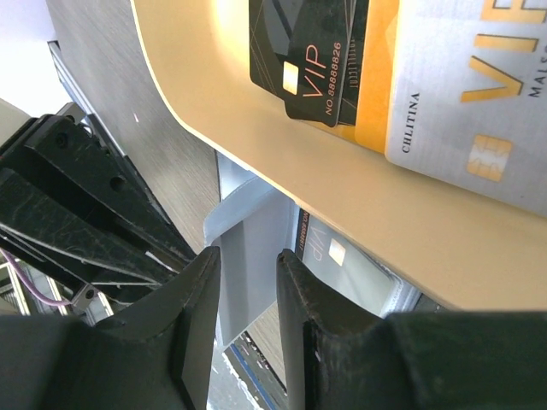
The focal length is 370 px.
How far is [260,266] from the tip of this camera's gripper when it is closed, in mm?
31

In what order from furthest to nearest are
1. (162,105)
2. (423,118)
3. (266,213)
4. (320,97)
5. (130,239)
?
1. (162,105)
2. (130,239)
3. (266,213)
4. (320,97)
5. (423,118)

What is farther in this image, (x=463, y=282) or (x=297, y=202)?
(x=297, y=202)

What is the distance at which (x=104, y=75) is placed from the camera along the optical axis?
1.357 feet

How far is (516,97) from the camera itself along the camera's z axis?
84 millimetres

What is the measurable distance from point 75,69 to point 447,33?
586mm

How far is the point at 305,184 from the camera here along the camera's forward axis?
0.114m

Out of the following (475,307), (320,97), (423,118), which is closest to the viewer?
(475,307)

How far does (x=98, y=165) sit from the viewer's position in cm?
17.7

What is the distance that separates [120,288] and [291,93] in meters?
0.149

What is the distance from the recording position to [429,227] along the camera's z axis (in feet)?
0.317

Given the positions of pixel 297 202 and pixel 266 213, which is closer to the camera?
pixel 297 202

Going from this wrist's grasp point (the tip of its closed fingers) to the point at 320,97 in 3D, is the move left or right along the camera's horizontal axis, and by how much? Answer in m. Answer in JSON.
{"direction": "right", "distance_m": 0.028}

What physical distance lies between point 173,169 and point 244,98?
0.194m

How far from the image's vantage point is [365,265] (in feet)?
0.472

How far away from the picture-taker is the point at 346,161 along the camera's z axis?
123mm

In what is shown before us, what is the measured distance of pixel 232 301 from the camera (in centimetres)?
17.2

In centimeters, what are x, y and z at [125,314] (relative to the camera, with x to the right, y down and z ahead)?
(-3.2, 2.4, 7.7)

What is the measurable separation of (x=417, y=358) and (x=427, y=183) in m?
0.089

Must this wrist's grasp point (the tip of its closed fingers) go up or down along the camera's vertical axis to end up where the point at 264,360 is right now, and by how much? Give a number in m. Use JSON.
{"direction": "down", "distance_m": 0.126}

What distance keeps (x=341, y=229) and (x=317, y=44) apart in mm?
65

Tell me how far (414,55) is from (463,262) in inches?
2.09

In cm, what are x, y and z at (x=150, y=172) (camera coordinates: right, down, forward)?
(-13.9, -3.7, 41.2)

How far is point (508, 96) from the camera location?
8.5 centimetres

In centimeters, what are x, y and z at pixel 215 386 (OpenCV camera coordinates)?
(-8.8, 27.4, 54.8)

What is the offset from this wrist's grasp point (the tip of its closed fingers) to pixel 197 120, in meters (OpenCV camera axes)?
(-0.022, -0.056, 0.009)

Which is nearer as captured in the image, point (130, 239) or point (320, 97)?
point (320, 97)
